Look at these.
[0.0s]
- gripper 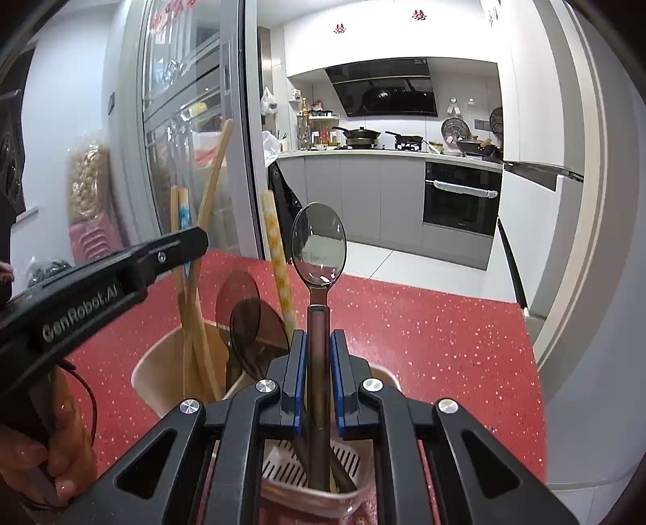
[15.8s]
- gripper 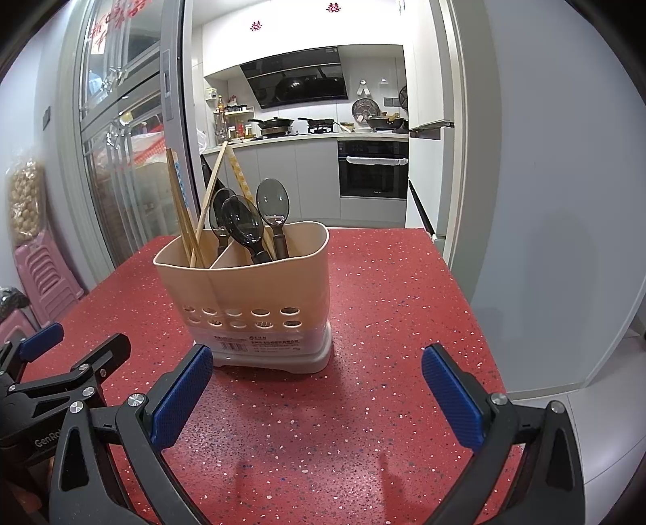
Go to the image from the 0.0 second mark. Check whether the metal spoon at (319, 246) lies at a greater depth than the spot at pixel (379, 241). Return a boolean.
false
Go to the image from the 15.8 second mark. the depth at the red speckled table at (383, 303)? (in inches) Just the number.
12.7
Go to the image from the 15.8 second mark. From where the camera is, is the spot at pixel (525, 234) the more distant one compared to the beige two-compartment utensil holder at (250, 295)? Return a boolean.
true
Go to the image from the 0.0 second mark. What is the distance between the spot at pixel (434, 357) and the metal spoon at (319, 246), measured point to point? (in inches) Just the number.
9.3
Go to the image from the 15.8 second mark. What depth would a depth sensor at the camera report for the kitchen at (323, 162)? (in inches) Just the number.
69.9
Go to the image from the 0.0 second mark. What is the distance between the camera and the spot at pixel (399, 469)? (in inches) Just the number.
1.7
